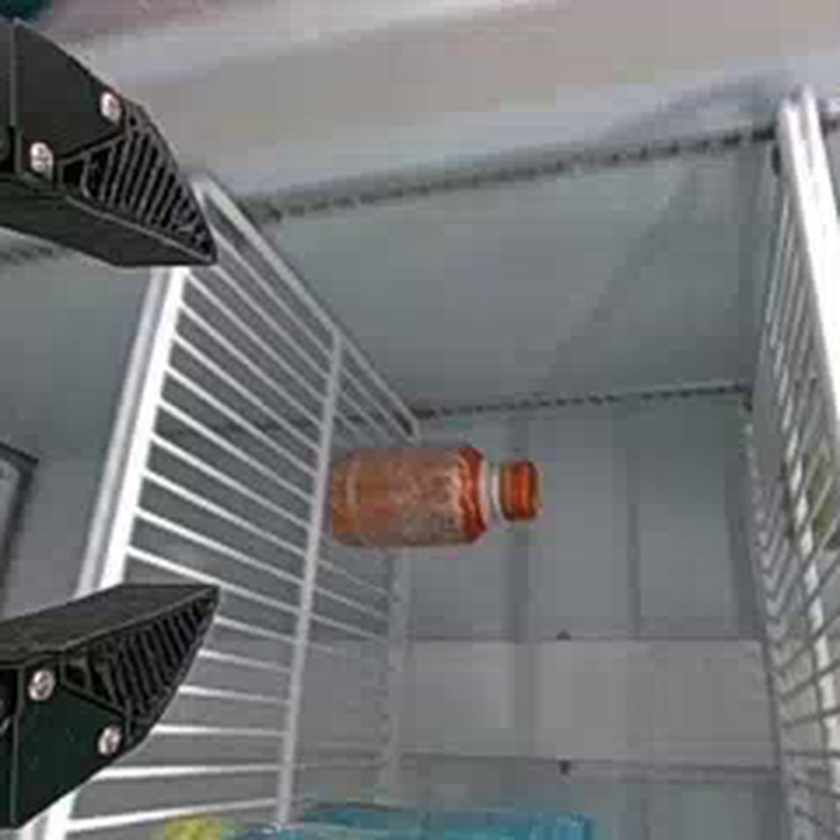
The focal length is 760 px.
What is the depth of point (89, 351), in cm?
56.4
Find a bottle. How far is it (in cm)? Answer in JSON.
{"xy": [414, 495], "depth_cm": 46.0}
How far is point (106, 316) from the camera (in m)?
0.516
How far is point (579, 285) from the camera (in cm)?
47.4
